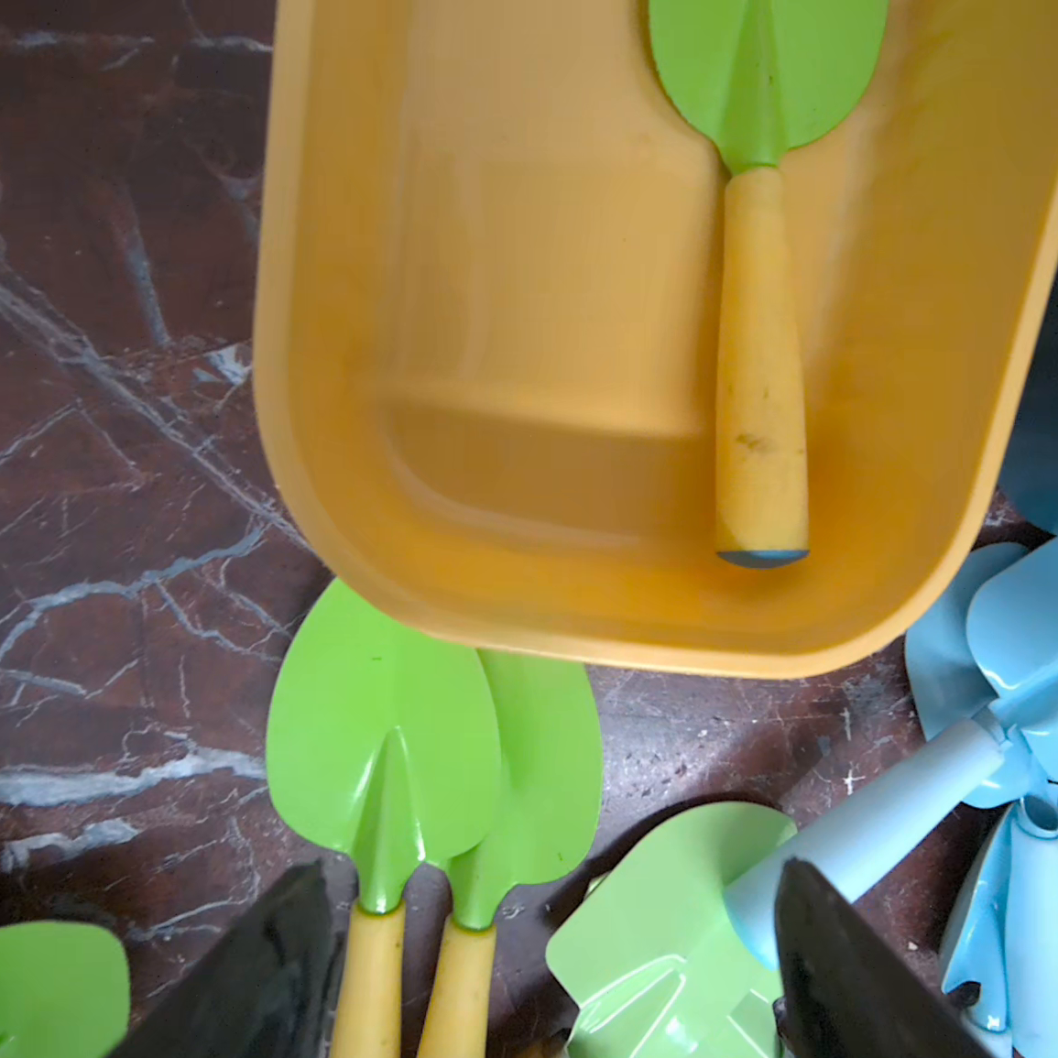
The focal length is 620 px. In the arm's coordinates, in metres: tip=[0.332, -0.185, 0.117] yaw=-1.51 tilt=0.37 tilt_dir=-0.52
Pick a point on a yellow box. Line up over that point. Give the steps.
Yellow box: at (283, 379)
Spot straight below the gripper: (486, 676)
Offset right in the picture ≈ -0.042 m
Offset up in the picture ≈ 0.075 m
Picture right, in the arm's axes = (cos(yaw), sin(yaw)) = (cos(-1.51), sin(-1.51)) = (0.061, -0.998)
Picture up, in the arm's axes = (-sin(yaw), cos(yaw)) = (0.998, 0.061)
Move = offset right * picture right + offset up * picture up = -0.042 * (0.061, -0.998) + 0.075 * (0.998, 0.061) = (0.072, 0.046) m
New position = tip + move = (0.332, -0.185) + (0.072, 0.046) = (0.404, -0.139) m
Distance to move = sqrt(0.072^2 + 0.046^2) = 0.085 m
Lined up to begin with (within 0.02 m)? 0.085 >= 0.02, so no
